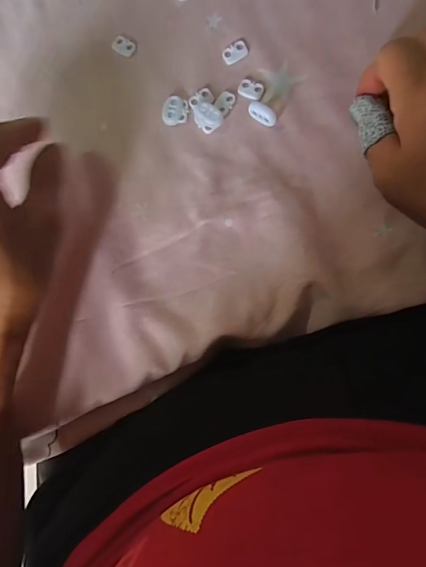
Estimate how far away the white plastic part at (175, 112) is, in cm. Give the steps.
Edge pixels: (175, 95), (175, 125)
Physical size ~ 2.3 cm
Size in the image = 125 - 95 = 30 px
Focal length ~ 390 px
Depth = focal length * physical size / size in the image = 390 * 2.3 / 30 = 29.9 cm
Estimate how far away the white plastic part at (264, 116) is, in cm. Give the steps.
Edge pixels: (248, 105), (276, 122)
Physical size ~ 2.3 cm
Size in the image = sqrt((276 - 248)**2 + (122 - 105)**2) = 33 px
Depth = focal length * physical size / size in the image = 390 * 2.3 / 33 = 27.2 cm
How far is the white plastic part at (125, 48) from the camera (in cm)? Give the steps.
Edge pixels: (113, 41), (135, 52)
Physical size ~ 2.0 cm
Size in the image = sqrt((135 - 113)**2 + (52 - 41)**2) = 25 px
Depth = focal length * physical size / size in the image = 390 * 2.0 / 25 = 31.2 cm
